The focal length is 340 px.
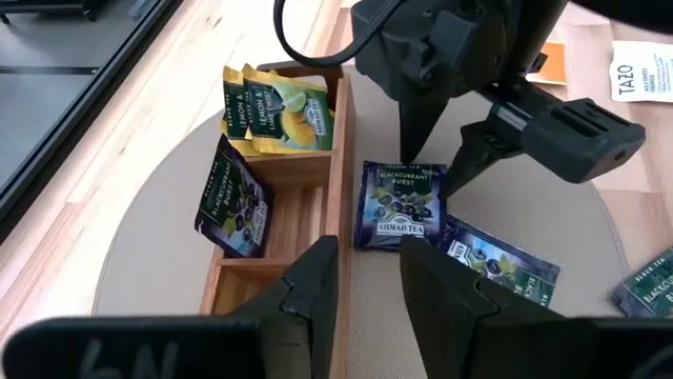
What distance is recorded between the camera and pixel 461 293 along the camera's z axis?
0.067 m

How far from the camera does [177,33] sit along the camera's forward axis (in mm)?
451

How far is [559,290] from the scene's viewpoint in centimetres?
20.9

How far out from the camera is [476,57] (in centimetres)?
15.6

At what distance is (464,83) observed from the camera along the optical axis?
0.163 meters

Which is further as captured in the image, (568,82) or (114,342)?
(568,82)

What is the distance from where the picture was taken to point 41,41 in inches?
90.03

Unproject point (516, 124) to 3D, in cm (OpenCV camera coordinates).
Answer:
(8.7, -3.3, 16.6)

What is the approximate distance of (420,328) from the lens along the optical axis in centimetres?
8.7

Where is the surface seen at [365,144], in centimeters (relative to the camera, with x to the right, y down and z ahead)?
(2.3, -4.2, 29.6)

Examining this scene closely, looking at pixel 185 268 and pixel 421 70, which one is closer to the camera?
pixel 421 70

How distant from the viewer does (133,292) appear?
10.18 inches

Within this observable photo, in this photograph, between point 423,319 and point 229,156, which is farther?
point 229,156

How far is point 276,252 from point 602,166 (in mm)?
200

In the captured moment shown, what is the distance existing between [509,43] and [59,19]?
10.741 feet

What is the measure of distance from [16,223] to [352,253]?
0.322 meters

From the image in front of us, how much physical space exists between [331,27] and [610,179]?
31.6 centimetres

